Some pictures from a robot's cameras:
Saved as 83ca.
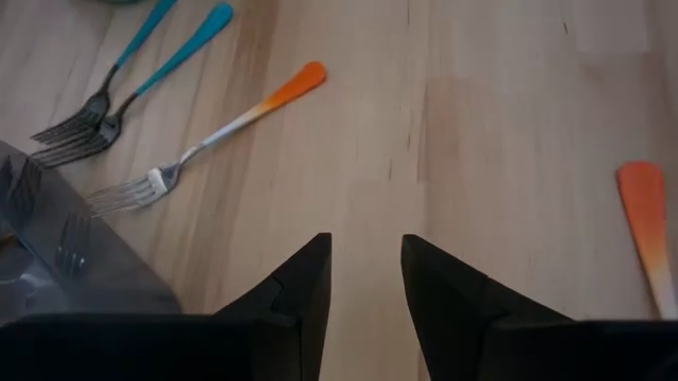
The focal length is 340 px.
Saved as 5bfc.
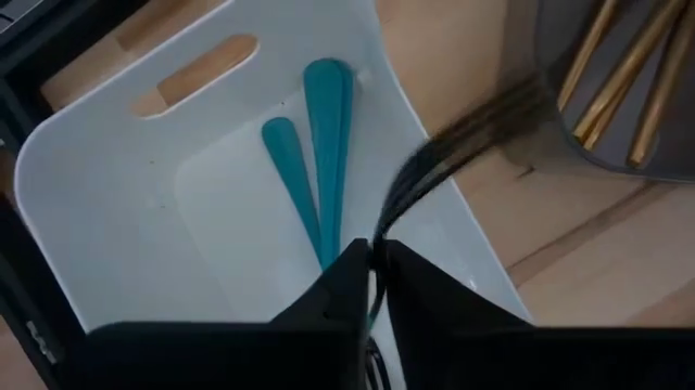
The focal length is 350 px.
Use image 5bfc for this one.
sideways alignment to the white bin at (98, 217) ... left by 11.3 centimeters
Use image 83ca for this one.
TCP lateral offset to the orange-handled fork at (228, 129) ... left by 8.6 centimeters
